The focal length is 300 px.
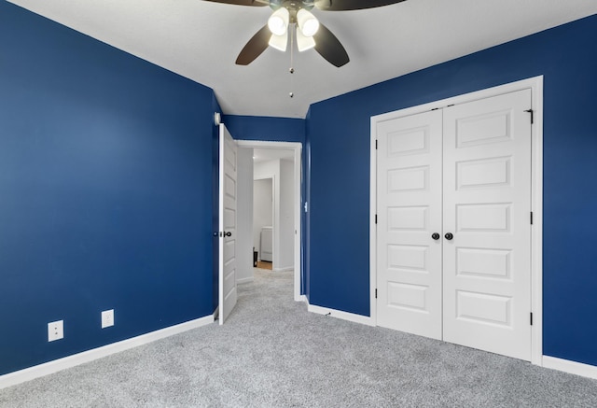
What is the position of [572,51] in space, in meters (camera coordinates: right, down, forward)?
(1.92, -1.06, 2.08)

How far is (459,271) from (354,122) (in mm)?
1756

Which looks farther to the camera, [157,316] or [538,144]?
[157,316]

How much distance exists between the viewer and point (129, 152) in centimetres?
248

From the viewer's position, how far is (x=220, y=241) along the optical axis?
2.94m

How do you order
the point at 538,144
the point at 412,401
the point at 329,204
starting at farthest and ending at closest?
the point at 329,204 > the point at 538,144 > the point at 412,401

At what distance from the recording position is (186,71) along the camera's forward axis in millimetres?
2766

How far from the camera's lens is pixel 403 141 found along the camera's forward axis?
2.85 m

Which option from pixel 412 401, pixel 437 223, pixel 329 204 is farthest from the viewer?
pixel 329 204

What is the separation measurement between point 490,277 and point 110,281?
3028mm

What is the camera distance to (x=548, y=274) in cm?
215

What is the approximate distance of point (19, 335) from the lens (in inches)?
75.4

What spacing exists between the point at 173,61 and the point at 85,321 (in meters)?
2.20

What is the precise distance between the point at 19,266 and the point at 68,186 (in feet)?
1.94

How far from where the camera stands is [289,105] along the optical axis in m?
3.56

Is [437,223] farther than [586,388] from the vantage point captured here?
Yes

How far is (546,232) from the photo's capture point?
7.09ft

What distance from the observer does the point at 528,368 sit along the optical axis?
6.97ft

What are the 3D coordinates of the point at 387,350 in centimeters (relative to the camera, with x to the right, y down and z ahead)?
(73, 119, 242)

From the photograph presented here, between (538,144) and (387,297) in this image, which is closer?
(538,144)

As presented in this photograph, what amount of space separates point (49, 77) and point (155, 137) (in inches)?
31.5

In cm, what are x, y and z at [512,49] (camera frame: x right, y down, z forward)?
(165, -120, 230)

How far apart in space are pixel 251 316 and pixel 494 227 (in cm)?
249
